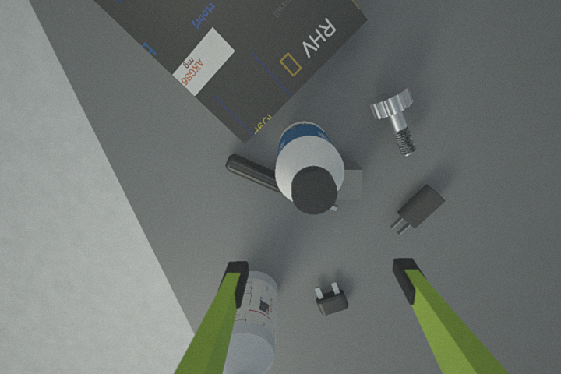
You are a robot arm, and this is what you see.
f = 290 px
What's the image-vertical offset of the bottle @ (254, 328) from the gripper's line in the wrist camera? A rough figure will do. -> Around 144 mm down, I think.
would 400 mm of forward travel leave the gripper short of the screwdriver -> no
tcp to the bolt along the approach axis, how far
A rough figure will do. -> Approx. 156 mm.
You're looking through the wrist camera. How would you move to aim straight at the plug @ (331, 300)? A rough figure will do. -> That's 33 mm to the right and 176 mm down.
